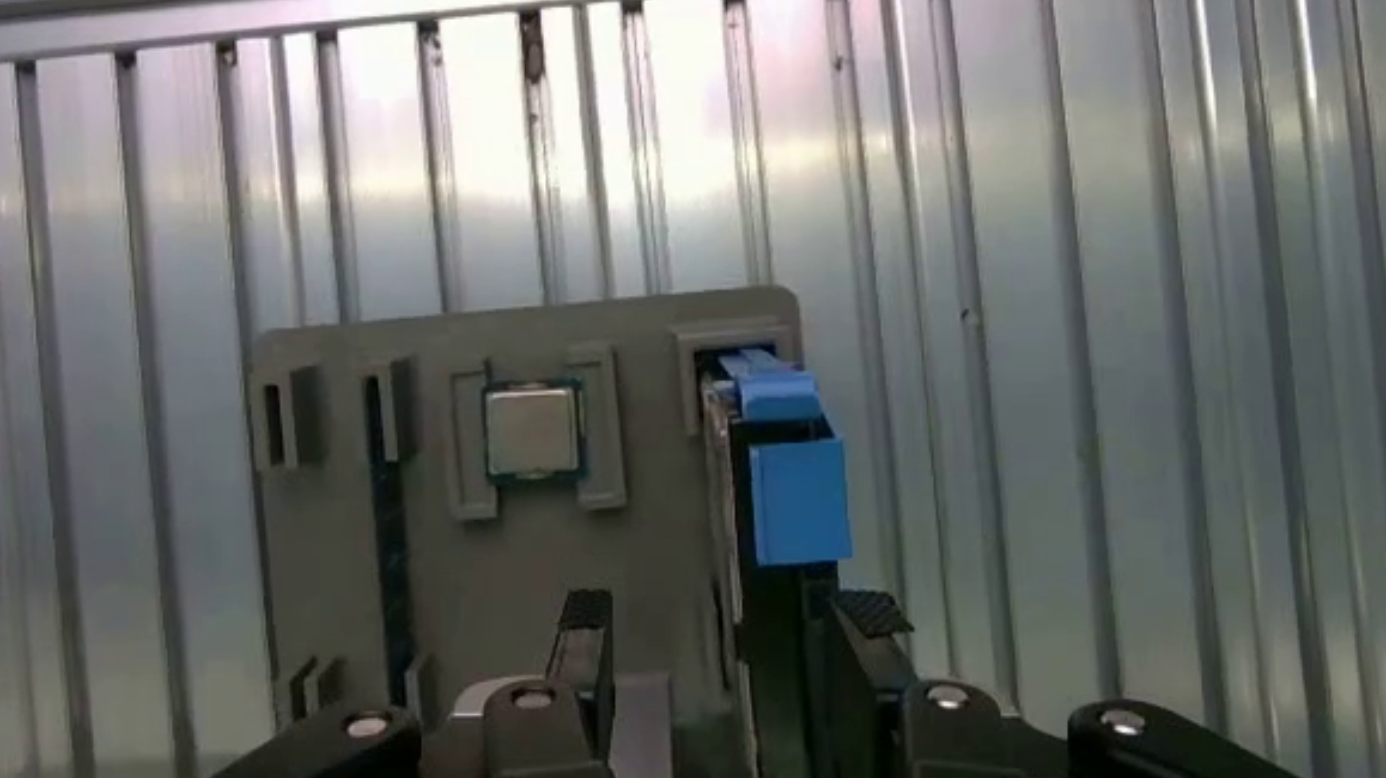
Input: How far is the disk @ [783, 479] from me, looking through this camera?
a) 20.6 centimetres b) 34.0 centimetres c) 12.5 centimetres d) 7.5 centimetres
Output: a)
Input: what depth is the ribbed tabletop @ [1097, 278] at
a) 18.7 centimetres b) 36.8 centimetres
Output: b)
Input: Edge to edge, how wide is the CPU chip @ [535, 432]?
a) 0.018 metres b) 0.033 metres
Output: b)
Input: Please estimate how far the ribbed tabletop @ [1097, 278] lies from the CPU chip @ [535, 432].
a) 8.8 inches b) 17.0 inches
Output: a)
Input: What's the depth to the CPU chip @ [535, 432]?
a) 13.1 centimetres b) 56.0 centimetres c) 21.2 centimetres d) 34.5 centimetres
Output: d)
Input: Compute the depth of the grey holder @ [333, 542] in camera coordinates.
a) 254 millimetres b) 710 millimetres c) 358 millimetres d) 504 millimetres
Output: c)
